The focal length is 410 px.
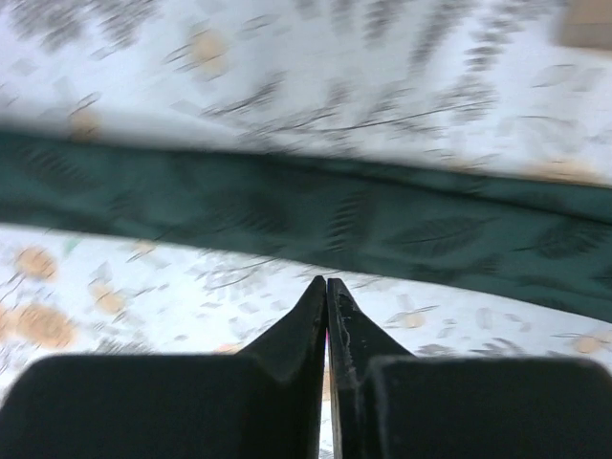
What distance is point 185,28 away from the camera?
154 mm

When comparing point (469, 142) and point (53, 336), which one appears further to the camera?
point (53, 336)

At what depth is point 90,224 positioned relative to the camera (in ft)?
0.619

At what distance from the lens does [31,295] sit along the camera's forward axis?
217mm

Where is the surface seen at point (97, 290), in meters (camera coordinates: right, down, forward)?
(-0.104, 0.030, 0.211)

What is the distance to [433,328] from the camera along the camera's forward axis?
0.201 meters

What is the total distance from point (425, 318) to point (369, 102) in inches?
4.20

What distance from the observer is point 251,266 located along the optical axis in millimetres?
196

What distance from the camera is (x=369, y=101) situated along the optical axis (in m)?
0.159

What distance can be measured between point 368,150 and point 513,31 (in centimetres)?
6.6

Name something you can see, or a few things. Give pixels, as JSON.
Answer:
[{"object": "tie", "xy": [456, 229]}]

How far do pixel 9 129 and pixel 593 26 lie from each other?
22.0cm

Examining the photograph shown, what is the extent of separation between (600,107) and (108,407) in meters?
0.183

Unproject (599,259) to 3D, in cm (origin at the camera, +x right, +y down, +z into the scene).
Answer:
(12.4, 1.3, 16.7)

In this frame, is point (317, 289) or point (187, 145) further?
point (187, 145)

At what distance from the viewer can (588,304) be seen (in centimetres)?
17.9

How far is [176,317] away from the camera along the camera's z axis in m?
0.213

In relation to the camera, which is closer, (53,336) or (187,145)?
(187,145)
